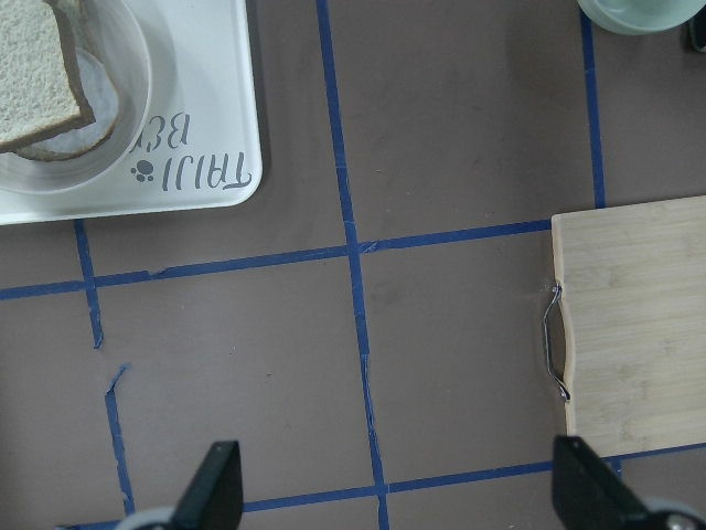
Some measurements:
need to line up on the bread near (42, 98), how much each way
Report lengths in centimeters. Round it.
left 26 centimetres and up 16 centimetres
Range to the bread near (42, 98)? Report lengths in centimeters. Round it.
40 centimetres
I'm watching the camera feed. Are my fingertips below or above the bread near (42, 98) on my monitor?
below
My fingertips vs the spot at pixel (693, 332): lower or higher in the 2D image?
lower
